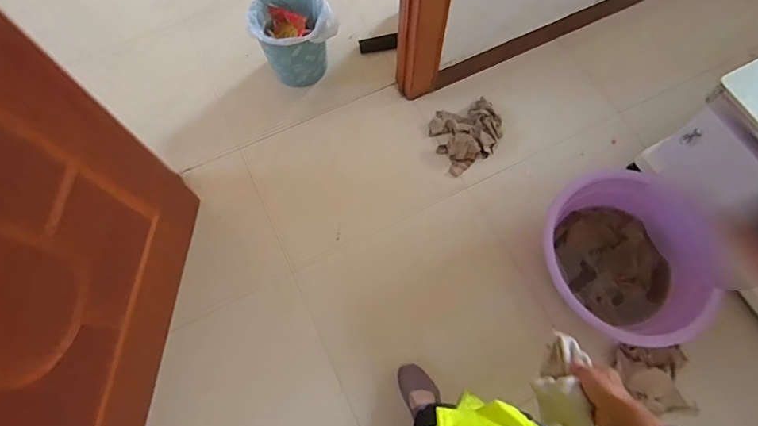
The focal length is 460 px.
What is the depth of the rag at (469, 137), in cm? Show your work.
Edge pixels: (436, 153), (499, 114)
Actual span: about 24.1 cm
Span in the image = sqrt((499 - 436)^2 + (153 - 114)^2) = 74 px
Distance = focal length * actual span / span in the image = 460 * 24.1 / 74 = 149.8 cm
